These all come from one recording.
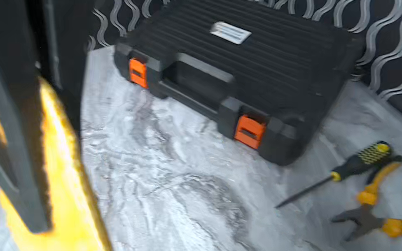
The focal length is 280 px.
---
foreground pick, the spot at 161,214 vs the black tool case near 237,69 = the spot at 161,214
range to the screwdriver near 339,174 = 43 centimetres
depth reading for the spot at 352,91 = 57 centimetres
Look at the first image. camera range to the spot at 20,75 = 7 centimetres
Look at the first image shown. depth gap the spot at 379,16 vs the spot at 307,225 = 16 centimetres
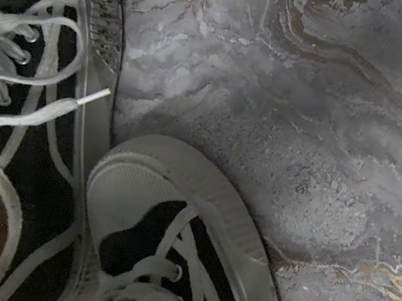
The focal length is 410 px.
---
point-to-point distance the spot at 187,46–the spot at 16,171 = 13 centimetres
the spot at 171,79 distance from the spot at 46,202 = 11 centimetres
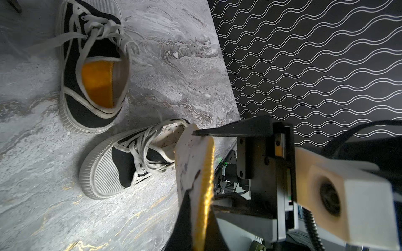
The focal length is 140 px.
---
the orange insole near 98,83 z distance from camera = 24 centimetres
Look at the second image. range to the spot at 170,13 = 29 centimetres
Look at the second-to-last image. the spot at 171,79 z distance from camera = 29 centimetres
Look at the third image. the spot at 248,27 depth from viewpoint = 57 centimetres
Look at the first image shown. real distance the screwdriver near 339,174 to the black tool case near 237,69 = 21 centimetres
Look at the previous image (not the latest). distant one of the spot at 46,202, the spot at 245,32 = the spot at 46,202
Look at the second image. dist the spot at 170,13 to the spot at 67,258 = 16 centimetres
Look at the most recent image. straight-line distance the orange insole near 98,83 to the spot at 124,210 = 23 centimetres
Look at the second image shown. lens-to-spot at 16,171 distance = 29 centimetres
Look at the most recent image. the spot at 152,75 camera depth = 36 centimetres
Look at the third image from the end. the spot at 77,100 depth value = 9 centimetres
